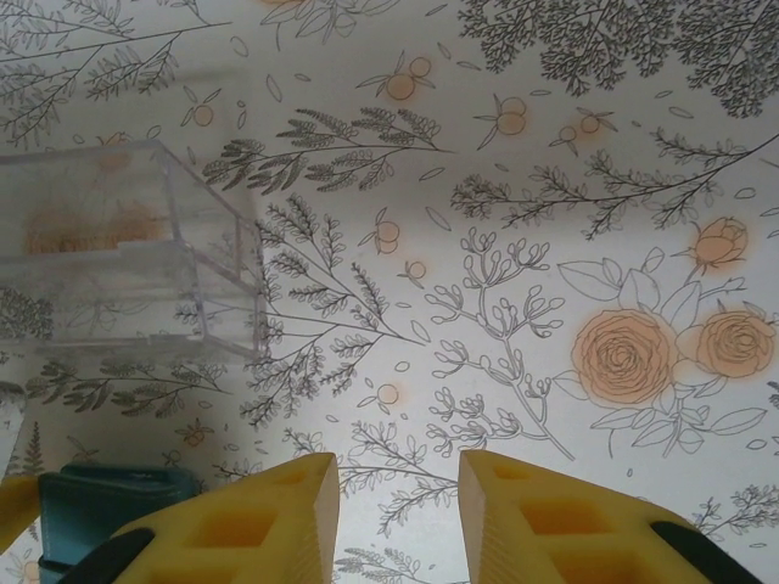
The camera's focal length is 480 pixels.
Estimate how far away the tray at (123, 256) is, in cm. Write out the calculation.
Physical span ≈ 9.3 cm
Edge pixels: (132, 144), (132, 342)
Span in the image = 342 − 144 = 198 px
Distance from the camera = focal length × physical span / span in the image = 480 × 9.3 / 198 = 22.5 cm
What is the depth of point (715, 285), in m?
0.182
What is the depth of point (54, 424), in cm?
23.5
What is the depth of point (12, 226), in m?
0.231
